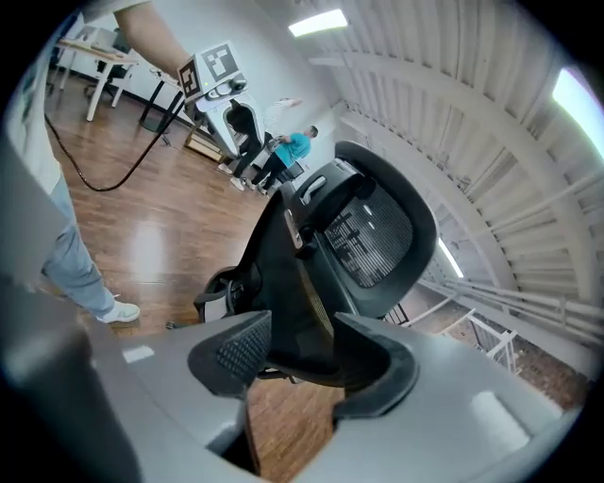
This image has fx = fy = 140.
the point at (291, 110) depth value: 2.61 m
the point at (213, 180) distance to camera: 1.84 m
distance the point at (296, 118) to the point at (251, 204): 2.48 m
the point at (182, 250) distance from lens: 0.98 m
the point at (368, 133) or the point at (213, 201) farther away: The point at (368, 133)
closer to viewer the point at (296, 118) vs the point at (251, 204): The point at (251, 204)
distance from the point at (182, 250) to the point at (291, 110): 3.58 m
